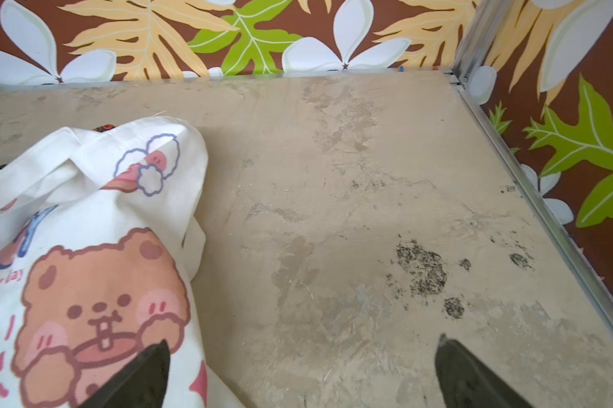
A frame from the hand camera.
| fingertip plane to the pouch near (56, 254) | 9 cm |
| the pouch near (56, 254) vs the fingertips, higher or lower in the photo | higher |
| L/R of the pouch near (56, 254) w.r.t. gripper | left |
